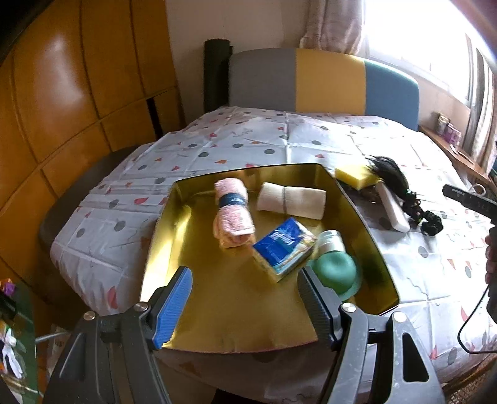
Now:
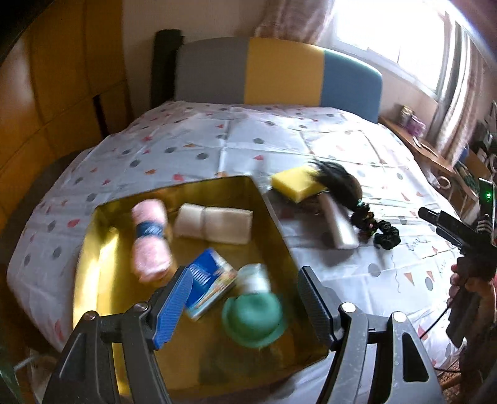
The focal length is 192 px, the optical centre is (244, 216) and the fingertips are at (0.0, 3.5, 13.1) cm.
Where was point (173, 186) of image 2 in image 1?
[251, 168]
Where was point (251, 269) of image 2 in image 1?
[330, 233]
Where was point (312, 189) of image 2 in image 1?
[369, 178]
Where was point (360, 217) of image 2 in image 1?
[409, 204]
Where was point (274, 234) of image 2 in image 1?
[345, 210]
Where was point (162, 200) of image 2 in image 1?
[241, 181]
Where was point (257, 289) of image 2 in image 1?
[337, 249]
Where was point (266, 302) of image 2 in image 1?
[345, 261]
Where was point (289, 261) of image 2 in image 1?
[361, 228]
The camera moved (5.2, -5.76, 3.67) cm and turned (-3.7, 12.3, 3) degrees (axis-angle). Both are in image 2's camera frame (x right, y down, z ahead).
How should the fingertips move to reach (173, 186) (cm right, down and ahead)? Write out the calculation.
Match in image 1: (251, 168)
Lens distortion: too large to triangulate
Estimated depth ≈ 28.0 cm
Right of the camera ≈ -11.0 cm
Down from the camera ≈ -4.7 cm
From the fingertips = (right, down, depth) - fingertips = (-11.0, -4.7, 28.0) - (0.0, 3.5, 13.1) = (-11.0, -8.2, 14.9) cm
Is that point where the fingertips would close? no
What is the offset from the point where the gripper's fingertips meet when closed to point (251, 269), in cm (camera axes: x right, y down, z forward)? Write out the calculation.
Match in image 1: (330, 233)
Lens distortion: small
With the camera's turn undone = (330, 233) rotated by (3.7, -12.3, -3) degrees = (284, 217)
Parallax in y = 217 - 269 = -52 px
Pixels from centre = 217 - 216 = 1 px
Depth = (focal length · move down - pixels from centre · move ahead) / parallax = (192 · (-5.76) - 1 · 3.67) / (-52) = (-1105.92 - 3.67) / (-52) = -1109.59 / (-52) = 21.3 cm
Right of the camera = (x - centre x) · depth / focal length = (251 - 244) · 21.3 / 192 = 0.8 cm
Down from the camera = (y - centre y) · depth / focal length = (269 - 216) · 21.3 / 192 = 5.9 cm
From the fingertips = (right, down, depth) - fingertips = (0.8, 5.9, 21.3) - (0.0, 3.5, 13.1) = (0.8, 2.4, 8.2) cm
Is that point where the fingertips would close? no
